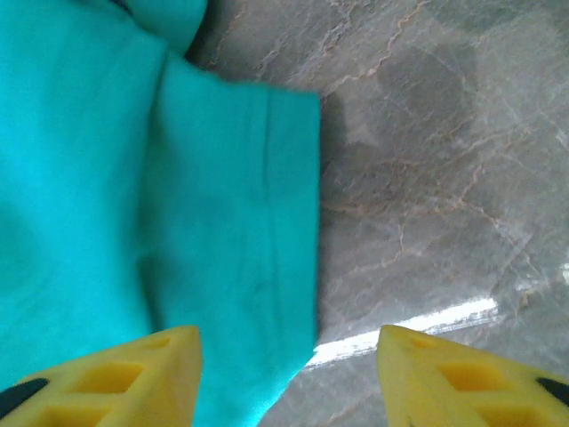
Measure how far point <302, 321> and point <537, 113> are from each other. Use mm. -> approximately 109 millimetres
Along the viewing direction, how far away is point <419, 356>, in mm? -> approximately 72 millimetres
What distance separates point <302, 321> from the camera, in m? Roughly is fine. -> approximately 0.14 metres
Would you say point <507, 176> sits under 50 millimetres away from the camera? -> no
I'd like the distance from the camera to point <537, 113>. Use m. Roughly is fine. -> approximately 0.10 metres
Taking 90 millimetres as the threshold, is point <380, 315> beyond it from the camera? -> yes
